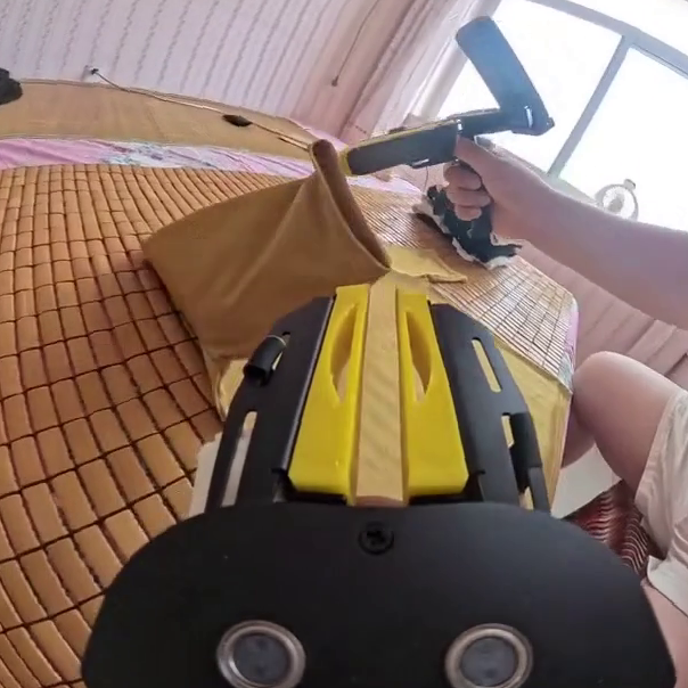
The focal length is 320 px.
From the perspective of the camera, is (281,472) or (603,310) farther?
(603,310)

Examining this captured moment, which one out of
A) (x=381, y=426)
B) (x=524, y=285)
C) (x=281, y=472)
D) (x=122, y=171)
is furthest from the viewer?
(x=524, y=285)

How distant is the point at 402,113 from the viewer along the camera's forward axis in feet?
5.847

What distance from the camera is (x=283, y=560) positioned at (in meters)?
0.050

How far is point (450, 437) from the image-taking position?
0.234 ft

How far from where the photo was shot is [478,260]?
835mm

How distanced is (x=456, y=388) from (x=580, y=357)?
6.576 ft

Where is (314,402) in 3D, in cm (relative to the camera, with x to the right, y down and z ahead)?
(-0.8, 1.5, 8.2)

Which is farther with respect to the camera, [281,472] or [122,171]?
[122,171]

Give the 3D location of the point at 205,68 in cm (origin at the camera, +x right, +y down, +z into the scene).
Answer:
(-77.2, -133.3, 116.6)

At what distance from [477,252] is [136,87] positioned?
5.506 ft

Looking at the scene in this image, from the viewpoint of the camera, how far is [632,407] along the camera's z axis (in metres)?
0.427

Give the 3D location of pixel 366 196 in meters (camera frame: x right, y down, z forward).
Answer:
(0.063, -0.464, 0.943)

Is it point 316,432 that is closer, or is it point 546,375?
point 316,432

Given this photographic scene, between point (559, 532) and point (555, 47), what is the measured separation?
8.341 ft

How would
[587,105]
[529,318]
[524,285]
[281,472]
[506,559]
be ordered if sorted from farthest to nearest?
[587,105] → [524,285] → [529,318] → [281,472] → [506,559]

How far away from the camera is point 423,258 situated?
0.714 m

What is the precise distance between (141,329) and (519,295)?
2.872 ft

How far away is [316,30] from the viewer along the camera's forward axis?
1291mm

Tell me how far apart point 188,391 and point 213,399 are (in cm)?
2.3

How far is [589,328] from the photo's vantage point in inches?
58.84

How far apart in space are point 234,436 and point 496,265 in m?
0.983

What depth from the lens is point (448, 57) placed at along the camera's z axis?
1.536 meters
